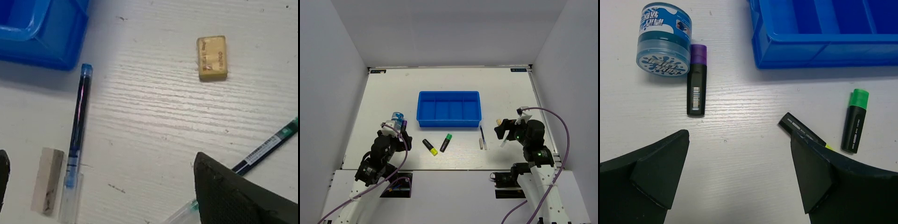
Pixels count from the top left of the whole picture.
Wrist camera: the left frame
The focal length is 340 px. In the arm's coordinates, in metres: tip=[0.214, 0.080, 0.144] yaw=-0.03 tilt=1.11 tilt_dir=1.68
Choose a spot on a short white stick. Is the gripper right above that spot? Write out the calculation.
Short white stick: pixel (47, 179)
Where the gripper would land: (151, 175)
Error right in the image ≈ -0.085 m
Error up in the image ≈ -0.005 m
Image right, in the arm's axes = (cos(yaw), sin(yaw)) = (cos(-0.03), sin(-0.03)) = (1.000, -0.030)
Image up, in the arm's axes = (-sin(yaw), cos(yaw)) = (0.030, 1.000)
Move = error right × image right + error up × image up = -0.085 × (1.000, -0.030) + (-0.005) × (0.030, 1.000) = (-0.085, -0.002) m
Target = tip + move = (0.214, 0.080) + (-0.085, -0.002) = (0.129, 0.078) m
Distance to move = √((-0.085)² + (-0.002)²) = 0.085 m
Lined up (within 0.02 m)? 0.085 ≥ 0.02, so no
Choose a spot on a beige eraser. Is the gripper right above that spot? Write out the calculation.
Beige eraser: pixel (212, 57)
Where the gripper would land: (151, 175)
Error right in the image ≈ 0.052 m
Error up in the image ≈ 0.093 m
Image right, in the arm's axes = (cos(yaw), sin(yaw)) = (cos(-0.03), sin(-0.03)) = (1.000, -0.030)
Image up, in the arm's axes = (-sin(yaw), cos(yaw)) = (0.030, 1.000)
Move = error right × image right + error up × image up = 0.052 × (1.000, -0.030) + 0.093 × (0.030, 1.000) = (0.055, 0.091) m
Target = tip + move = (0.214, 0.080) + (0.055, 0.091) = (0.269, 0.171) m
Distance to move = √(0.055² + 0.091²) = 0.106 m
Lined up (within 0.02 m)? 0.106 ≥ 0.02, so no
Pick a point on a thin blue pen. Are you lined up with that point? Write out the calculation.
Thin blue pen: pixel (78, 125)
Where the gripper would land: (151, 175)
Error right in the image ≈ -0.064 m
Error up in the image ≈ 0.043 m
Image right, in the arm's axes = (cos(yaw), sin(yaw)) = (cos(-0.03), sin(-0.03)) = (1.000, -0.030)
Image up, in the arm's axes = (-sin(yaw), cos(yaw)) = (0.030, 1.000)
Move = error right × image right + error up × image up = -0.064 × (1.000, -0.030) + 0.043 × (0.030, 1.000) = (-0.063, 0.045) m
Target = tip + move = (0.214, 0.080) + (-0.063, 0.045) = (0.151, 0.125) m
Distance to move = √((-0.063)² + 0.045²) = 0.077 m
Lined up (within 0.02 m)? 0.077 ≥ 0.02, so no
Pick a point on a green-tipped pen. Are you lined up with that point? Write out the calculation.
Green-tipped pen: pixel (271, 141)
Where the gripper would land: (151, 175)
Error right in the image ≈ 0.092 m
Error up in the image ≈ 0.024 m
Image right, in the arm's axes = (cos(yaw), sin(yaw)) = (cos(-0.03), sin(-0.03)) = (1.000, -0.030)
Image up, in the arm's axes = (-sin(yaw), cos(yaw)) = (0.030, 1.000)
Move = error right × image right + error up × image up = 0.092 × (1.000, -0.030) + 0.024 × (0.030, 1.000) = (0.093, 0.021) m
Target = tip + move = (0.214, 0.080) + (0.093, 0.021) = (0.307, 0.101) m
Distance to move = √(0.093² + 0.021²) = 0.095 m
Lined up (within 0.02 m)? 0.095 ≥ 0.02, so no
